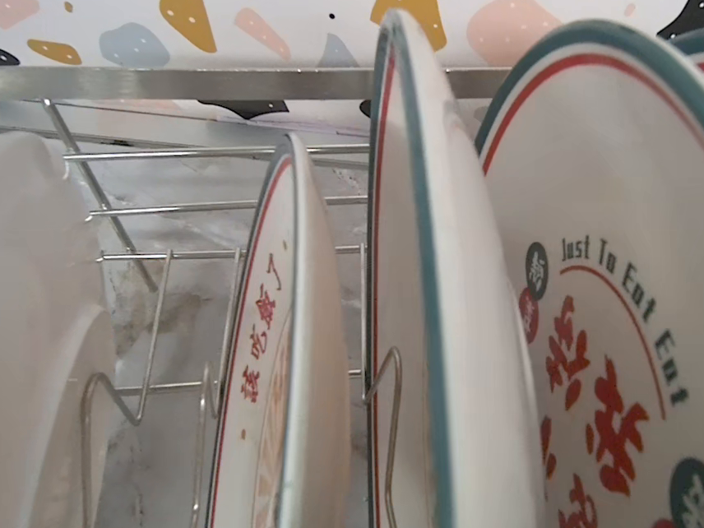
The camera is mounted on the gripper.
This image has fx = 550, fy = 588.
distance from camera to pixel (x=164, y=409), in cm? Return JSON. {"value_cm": 28.0}
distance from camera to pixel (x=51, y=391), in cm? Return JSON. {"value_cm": 14.4}
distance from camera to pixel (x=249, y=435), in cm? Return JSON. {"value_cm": 22.9}
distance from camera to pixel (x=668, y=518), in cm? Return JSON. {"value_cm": 9.6}
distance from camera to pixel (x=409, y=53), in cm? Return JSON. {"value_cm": 9.8}
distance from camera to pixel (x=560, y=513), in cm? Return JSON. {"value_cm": 14.9}
